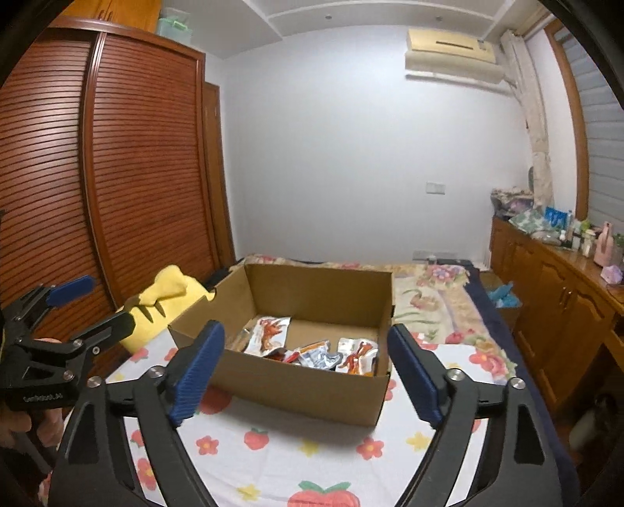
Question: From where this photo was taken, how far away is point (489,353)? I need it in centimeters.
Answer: 60.3 cm

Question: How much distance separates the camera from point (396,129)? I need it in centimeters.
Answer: 166.0 cm

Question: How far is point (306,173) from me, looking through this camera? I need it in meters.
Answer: 2.025 m

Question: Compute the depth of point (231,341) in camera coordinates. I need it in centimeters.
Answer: 43.7 cm

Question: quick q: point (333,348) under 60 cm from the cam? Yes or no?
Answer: yes

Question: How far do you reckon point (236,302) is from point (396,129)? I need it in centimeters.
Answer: 187.2 cm

